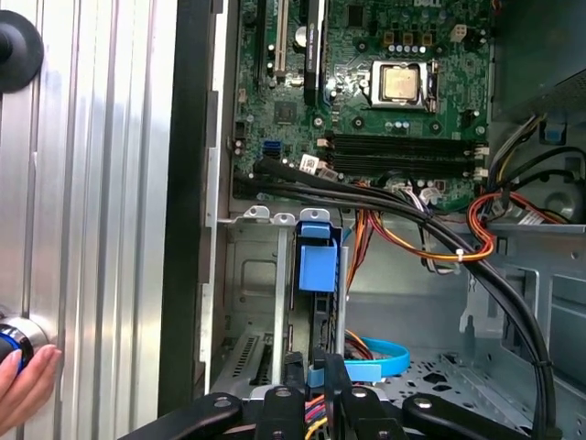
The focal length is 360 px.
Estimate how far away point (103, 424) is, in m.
0.378
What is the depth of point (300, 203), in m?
0.353
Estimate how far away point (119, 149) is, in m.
0.373
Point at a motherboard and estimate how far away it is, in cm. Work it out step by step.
Position in the image: (357, 89)
Endpoints: (236, 93), (487, 106)
Span in pixels = sqrt((487 - 236)^2 + (106 - 93)^2) = 251 px
True span: about 24.4 cm
Depth = focal length * true span / span in pixels = 360 * 24.4 / 251 = 35.0 cm
